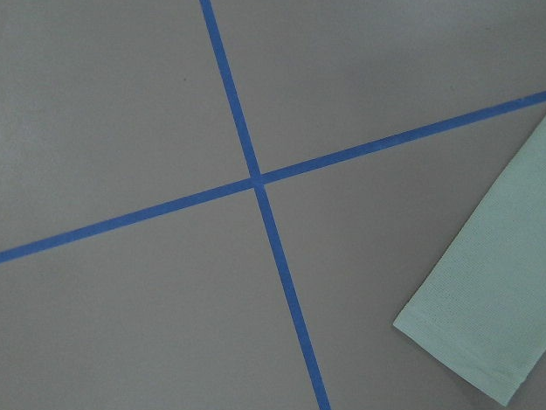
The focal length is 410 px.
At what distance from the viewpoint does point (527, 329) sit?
14.52 inches

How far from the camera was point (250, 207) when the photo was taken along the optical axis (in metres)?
0.381

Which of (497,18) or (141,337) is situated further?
(497,18)

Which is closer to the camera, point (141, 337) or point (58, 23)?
point (141, 337)

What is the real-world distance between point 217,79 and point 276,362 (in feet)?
0.885

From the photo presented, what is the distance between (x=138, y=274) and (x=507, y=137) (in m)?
0.371

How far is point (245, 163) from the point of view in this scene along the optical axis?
1.260 ft

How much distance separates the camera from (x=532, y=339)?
0.368 m

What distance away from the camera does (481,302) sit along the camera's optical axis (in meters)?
0.371

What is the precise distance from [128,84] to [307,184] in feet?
0.645

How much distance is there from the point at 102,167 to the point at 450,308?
1.143ft

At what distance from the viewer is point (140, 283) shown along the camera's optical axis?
0.375 metres

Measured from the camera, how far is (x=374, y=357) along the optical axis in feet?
1.210

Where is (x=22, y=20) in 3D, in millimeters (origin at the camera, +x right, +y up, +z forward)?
(-245, 180, 397)

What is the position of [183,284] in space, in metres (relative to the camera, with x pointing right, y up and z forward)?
(-0.082, -0.073, 0.375)

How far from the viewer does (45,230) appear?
37.9 centimetres

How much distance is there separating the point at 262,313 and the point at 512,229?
0.804 feet

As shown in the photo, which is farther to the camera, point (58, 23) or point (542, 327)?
point (58, 23)

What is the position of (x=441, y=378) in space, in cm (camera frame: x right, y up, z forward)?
(15.3, -15.7, 36.7)

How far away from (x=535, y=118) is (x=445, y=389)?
269mm

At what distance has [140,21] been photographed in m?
0.397
